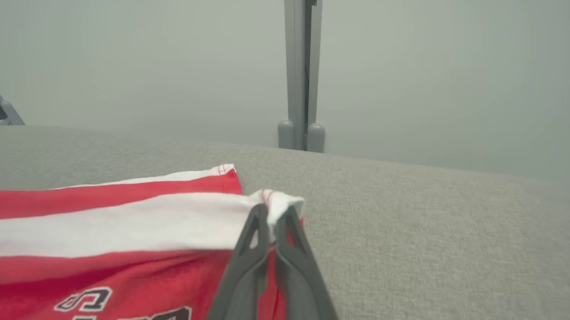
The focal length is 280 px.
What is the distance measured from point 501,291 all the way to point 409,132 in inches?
17.90

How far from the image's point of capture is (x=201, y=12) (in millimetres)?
572

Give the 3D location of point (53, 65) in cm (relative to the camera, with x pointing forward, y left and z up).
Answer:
(74.5, 63.7, 26.2)

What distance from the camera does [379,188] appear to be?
11.06 inches

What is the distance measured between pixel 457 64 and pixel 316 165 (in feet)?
1.192

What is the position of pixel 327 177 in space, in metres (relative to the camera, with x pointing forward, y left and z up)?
(0.297, -0.044, -0.020)

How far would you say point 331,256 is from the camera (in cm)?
20.8

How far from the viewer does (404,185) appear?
0.940ft

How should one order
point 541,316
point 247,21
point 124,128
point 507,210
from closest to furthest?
1. point 541,316
2. point 507,210
3. point 247,21
4. point 124,128

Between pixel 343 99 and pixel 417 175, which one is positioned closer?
pixel 417 175

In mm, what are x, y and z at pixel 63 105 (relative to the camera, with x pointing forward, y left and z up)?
(824, 676, 168)

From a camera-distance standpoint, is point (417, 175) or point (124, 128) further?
point (124, 128)

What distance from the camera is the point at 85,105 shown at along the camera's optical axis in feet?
2.636

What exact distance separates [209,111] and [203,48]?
0.152 metres

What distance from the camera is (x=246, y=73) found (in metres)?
0.625

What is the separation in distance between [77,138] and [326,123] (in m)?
0.471

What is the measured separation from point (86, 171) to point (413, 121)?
567 mm

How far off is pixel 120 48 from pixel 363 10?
546 mm

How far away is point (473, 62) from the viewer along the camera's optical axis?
19.73 inches

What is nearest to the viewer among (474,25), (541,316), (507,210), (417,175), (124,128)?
(541,316)

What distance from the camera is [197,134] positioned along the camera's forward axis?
0.755 metres

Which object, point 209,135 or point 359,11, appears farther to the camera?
point 209,135

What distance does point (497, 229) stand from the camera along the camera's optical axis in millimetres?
235
